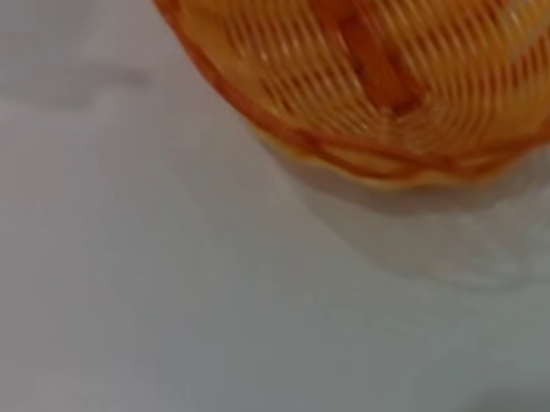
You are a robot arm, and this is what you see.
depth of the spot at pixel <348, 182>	28cm
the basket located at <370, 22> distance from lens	30cm
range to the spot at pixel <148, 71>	31cm
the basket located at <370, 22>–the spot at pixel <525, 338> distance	12cm
